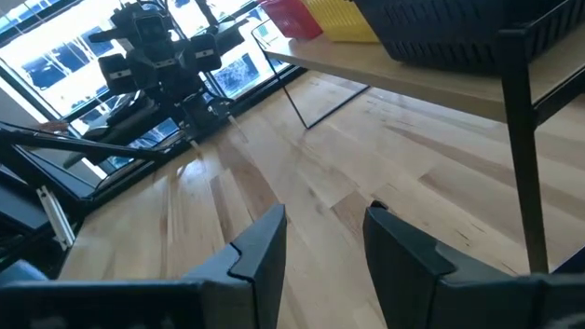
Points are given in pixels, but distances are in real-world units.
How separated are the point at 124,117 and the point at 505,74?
1161mm

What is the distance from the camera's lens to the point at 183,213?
19.93 inches

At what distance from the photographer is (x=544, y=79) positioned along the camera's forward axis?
0.12 metres

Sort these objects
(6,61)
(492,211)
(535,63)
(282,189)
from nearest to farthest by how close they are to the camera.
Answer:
(535,63) < (492,211) < (282,189) < (6,61)

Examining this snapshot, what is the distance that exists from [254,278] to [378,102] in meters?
0.47

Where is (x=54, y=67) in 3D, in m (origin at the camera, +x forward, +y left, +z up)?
(2.494, 1.965, 0.800)

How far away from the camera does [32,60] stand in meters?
2.42

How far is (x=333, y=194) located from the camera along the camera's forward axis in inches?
14.58

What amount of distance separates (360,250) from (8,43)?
3198mm

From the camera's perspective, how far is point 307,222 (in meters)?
0.35

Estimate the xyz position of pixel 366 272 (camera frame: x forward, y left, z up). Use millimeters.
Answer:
(269, -67, -97)

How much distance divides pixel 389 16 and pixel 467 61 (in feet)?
0.17

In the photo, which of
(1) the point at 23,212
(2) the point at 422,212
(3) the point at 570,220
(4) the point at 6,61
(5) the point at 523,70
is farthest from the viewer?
(4) the point at 6,61

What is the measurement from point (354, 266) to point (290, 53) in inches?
10.10

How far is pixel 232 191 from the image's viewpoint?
19.22 inches

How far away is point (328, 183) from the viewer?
0.39 metres

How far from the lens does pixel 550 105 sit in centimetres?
12.1

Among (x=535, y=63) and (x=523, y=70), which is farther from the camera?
(x=535, y=63)

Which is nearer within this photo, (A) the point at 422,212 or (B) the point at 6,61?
(A) the point at 422,212

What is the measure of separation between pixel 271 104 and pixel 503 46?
0.62 meters

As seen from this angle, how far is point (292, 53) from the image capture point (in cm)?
36.7

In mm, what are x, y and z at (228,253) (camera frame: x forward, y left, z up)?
(68, 14, -20)

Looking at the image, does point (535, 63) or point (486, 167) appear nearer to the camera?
point (535, 63)
